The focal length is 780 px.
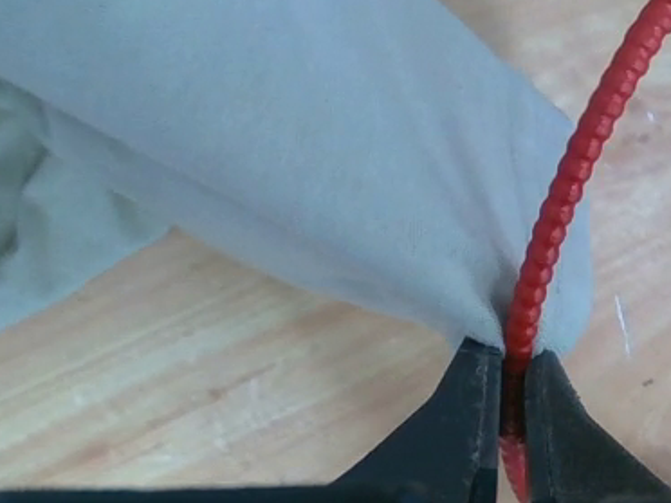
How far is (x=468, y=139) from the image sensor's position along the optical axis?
0.192 metres

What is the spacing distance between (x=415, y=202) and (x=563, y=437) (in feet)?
0.333

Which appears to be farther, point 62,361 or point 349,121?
point 62,361

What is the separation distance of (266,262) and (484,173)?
0.064 m

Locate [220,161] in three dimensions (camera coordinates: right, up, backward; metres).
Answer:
(-0.025, 0.021, -0.189)

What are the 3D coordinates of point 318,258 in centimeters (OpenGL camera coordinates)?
(-0.3, -0.2, -20.3)

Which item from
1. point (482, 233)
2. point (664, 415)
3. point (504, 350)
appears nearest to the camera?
point (504, 350)

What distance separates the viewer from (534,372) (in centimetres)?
11.7

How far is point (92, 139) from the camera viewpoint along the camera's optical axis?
210mm

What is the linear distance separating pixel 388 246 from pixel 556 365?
0.224 ft

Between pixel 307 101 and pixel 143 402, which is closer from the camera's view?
pixel 307 101

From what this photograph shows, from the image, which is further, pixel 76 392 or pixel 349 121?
pixel 76 392

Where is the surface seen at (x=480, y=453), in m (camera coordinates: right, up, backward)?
(0.017, -0.024, -0.089)

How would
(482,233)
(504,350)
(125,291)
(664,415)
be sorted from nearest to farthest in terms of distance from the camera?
(504,350) → (482,233) → (125,291) → (664,415)

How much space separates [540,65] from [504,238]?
2.78 inches

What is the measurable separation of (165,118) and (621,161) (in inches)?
5.28

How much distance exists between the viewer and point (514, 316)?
0.131 metres

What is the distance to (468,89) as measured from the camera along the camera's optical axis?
196 millimetres

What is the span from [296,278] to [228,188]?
3.7 cm

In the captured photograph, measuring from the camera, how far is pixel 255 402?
0.809 feet

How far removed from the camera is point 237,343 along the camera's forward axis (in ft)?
0.793

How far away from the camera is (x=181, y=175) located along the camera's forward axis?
204 millimetres

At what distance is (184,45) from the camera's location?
186 mm
